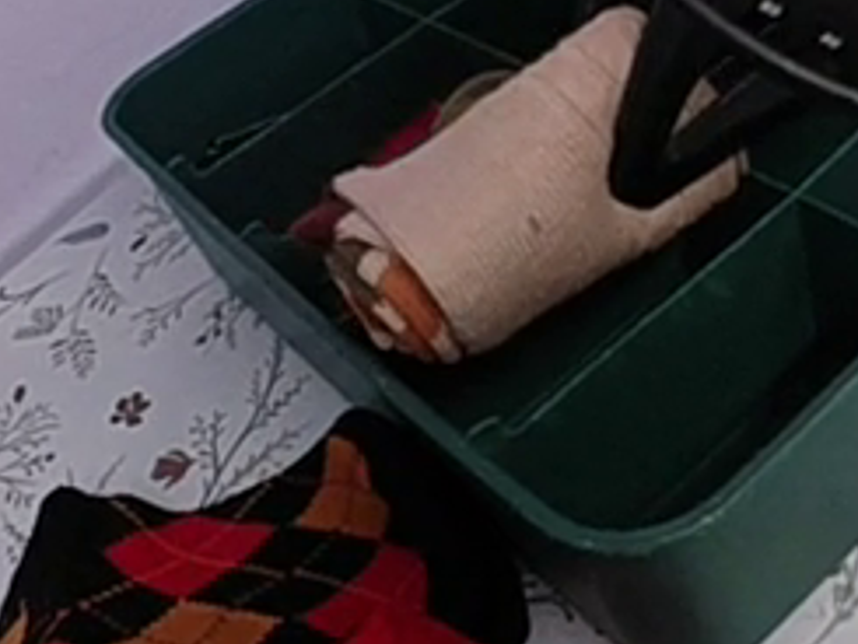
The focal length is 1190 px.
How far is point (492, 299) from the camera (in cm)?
27.0
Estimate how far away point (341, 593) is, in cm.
32.9
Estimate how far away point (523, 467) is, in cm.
28.6
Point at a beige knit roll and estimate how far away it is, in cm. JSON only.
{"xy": [499, 215], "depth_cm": 26.8}
